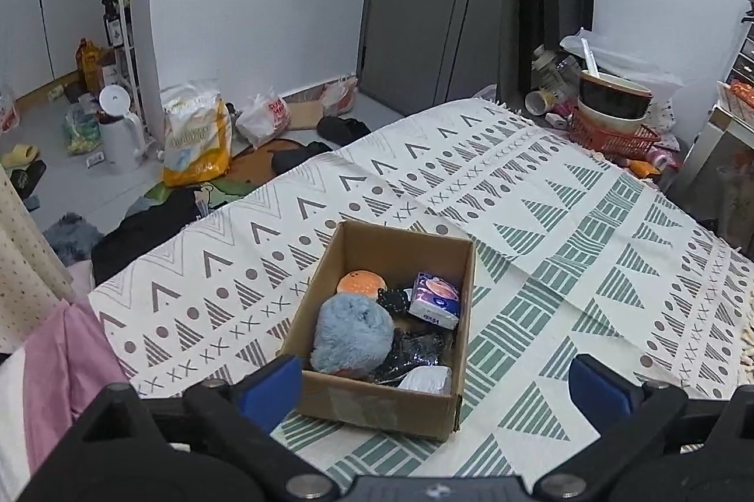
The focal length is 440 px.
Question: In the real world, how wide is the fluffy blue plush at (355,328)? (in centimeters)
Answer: about 7 cm

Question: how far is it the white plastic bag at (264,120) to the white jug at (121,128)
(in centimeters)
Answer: about 51 cm

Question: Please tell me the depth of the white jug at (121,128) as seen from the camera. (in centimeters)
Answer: about 110 cm

